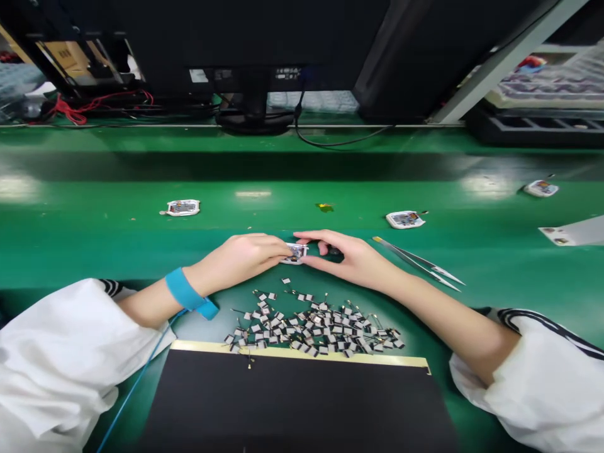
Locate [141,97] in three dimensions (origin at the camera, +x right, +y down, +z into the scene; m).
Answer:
(-0.370, -0.398, 0.387)

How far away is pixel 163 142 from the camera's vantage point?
1.624 feet

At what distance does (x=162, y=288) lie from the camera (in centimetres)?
16.3

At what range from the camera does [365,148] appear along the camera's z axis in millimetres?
505

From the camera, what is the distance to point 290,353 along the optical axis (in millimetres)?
199

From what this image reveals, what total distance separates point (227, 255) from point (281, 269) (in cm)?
9.0

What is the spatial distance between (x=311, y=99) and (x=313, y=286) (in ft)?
2.031

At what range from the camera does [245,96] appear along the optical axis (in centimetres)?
43.6

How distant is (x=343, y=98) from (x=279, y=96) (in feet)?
0.562

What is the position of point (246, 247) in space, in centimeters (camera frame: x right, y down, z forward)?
(-5.7, 2.9, 18.9)

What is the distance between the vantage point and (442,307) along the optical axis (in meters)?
0.221

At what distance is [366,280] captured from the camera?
237mm

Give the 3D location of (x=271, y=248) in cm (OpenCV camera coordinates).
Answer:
(-3.5, 3.2, 20.8)

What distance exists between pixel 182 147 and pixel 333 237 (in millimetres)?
571

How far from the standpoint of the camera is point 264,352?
193 millimetres

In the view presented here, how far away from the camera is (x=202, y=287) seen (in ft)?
0.580

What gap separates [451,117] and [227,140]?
555 millimetres
